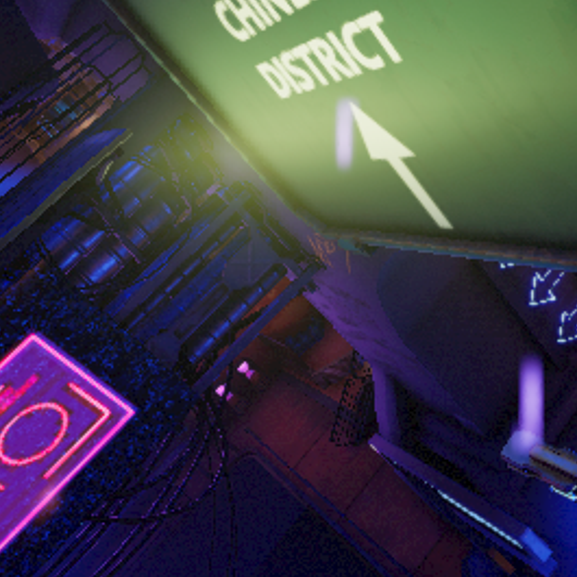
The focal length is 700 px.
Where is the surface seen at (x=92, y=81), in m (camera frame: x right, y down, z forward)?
(-8.92, -9.88, 34.90)

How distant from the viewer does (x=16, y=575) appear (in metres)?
13.9

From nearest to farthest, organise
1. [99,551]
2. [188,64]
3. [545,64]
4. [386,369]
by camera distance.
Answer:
1. [545,64]
2. [188,64]
3. [386,369]
4. [99,551]

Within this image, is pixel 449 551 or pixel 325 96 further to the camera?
pixel 449 551

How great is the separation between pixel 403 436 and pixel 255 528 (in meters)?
12.7

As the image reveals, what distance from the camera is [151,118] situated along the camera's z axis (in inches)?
497

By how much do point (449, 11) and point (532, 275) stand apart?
13257 millimetres

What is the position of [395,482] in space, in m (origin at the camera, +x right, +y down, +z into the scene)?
(4.05, 7.07, 25.72)

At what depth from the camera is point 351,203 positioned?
914cm

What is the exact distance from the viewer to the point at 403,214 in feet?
26.6

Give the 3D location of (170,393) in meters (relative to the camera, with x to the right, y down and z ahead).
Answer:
(-2.13, 1.98, 14.35)

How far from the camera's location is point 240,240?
15669 millimetres

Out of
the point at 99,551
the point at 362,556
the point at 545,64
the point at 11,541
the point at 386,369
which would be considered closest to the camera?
the point at 545,64

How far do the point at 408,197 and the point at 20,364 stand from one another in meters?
7.79

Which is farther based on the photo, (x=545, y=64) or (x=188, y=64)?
(x=188, y=64)

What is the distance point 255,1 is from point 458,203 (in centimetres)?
277

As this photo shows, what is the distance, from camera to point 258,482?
108 feet

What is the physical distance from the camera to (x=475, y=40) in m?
4.67

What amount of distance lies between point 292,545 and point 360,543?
3.87 meters

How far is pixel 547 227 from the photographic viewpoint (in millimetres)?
5872

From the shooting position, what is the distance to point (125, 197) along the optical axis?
1369 cm

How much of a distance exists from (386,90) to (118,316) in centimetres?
913
